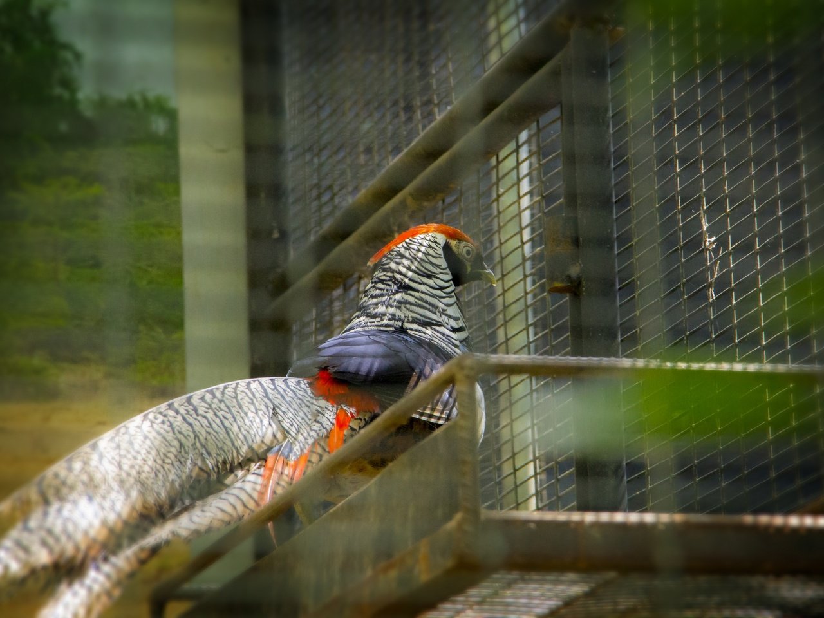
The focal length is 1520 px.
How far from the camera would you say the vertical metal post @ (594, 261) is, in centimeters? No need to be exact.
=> 133 centimeters.
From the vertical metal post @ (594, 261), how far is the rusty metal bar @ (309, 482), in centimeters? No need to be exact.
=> 35 centimeters.
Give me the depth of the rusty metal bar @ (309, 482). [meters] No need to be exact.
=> 1.13 meters.
